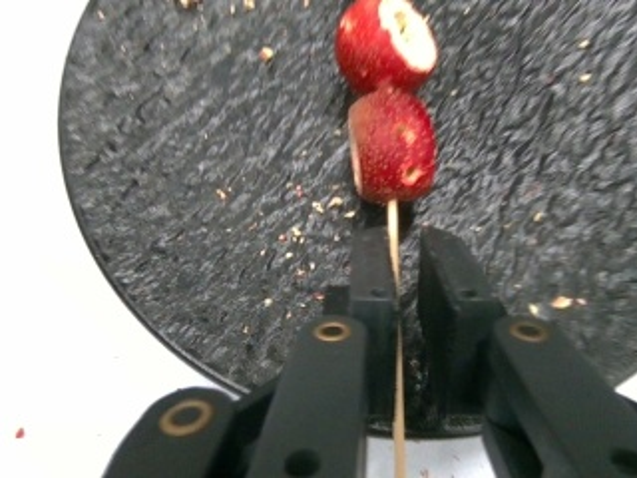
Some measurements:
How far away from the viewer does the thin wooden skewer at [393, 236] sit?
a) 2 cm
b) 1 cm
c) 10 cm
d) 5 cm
c
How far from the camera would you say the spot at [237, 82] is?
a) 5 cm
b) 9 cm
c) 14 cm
c
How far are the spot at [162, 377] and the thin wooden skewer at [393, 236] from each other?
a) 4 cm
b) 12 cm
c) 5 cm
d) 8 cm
d
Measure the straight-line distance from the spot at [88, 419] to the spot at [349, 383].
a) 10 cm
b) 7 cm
a
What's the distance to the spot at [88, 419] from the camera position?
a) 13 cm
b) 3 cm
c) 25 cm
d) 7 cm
a
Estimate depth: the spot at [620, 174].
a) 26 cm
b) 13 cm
b
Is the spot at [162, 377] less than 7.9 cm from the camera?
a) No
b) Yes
a
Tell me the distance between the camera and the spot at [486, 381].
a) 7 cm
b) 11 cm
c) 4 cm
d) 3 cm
a
